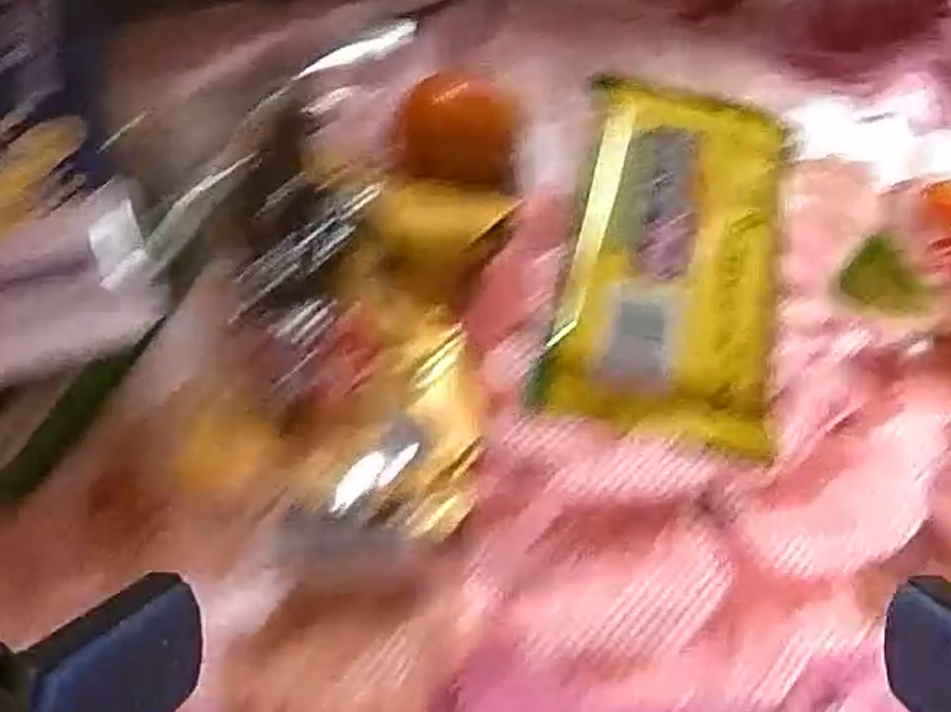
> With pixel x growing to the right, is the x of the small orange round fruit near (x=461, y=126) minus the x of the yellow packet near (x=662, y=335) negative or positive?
negative
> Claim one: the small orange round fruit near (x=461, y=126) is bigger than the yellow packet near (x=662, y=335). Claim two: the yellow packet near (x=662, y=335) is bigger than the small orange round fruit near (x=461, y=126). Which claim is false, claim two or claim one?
claim one
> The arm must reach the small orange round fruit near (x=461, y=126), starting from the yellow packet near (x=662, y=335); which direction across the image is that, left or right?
left
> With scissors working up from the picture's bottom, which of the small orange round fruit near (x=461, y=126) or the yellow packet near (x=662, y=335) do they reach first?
the yellow packet
